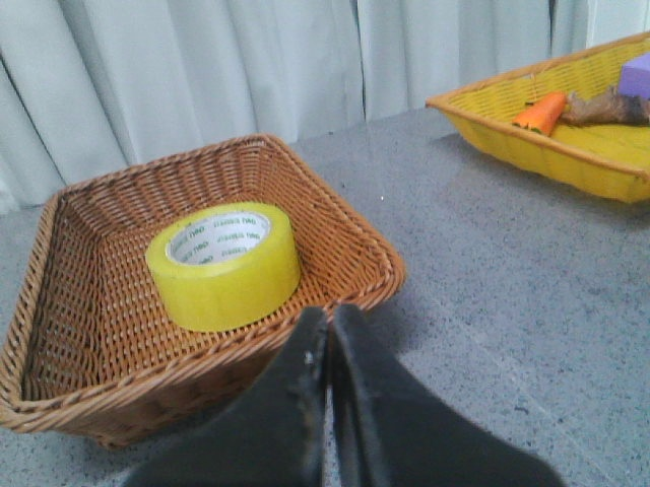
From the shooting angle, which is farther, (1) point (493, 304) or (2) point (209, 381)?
(1) point (493, 304)

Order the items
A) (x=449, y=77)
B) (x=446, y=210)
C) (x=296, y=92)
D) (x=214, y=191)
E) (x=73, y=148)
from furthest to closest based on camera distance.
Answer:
(x=449, y=77) → (x=296, y=92) → (x=73, y=148) → (x=214, y=191) → (x=446, y=210)

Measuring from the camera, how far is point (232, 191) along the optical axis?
567mm

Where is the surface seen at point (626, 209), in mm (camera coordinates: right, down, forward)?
(268, -12, 451)

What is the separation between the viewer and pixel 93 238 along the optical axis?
0.51 meters

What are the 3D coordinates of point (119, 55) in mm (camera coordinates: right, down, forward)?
(-250, -204, 612)

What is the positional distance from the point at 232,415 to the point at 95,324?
1.224 ft

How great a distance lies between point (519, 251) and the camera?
1.386 feet

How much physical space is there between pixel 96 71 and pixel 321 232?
400mm

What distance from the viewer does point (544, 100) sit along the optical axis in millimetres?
591

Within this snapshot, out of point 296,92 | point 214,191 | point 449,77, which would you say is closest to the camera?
point 214,191

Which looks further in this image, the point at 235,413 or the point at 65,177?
the point at 65,177

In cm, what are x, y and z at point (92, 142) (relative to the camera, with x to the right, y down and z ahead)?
(-29.8, -10.3, 64.5)

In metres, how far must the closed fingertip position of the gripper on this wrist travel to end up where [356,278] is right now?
0.24

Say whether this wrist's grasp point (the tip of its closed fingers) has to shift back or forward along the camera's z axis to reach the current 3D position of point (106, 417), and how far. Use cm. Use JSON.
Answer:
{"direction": "forward", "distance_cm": 15.1}

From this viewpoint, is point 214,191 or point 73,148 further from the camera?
point 73,148

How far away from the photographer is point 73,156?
25.41 inches

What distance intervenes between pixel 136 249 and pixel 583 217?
41.9 centimetres

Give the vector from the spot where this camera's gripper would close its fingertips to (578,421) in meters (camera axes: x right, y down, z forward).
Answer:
(0.140, 0.077, 0.163)

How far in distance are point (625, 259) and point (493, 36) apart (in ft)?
1.64

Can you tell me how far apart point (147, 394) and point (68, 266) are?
21.6 cm

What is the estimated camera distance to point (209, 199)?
0.56 m

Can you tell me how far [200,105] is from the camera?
26.43 inches

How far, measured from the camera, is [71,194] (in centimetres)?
51.4

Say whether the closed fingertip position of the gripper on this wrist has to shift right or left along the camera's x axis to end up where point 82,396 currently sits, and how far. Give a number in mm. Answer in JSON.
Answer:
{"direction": "left", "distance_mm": 121}

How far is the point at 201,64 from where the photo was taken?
0.65 metres

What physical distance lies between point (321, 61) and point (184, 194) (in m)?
0.27
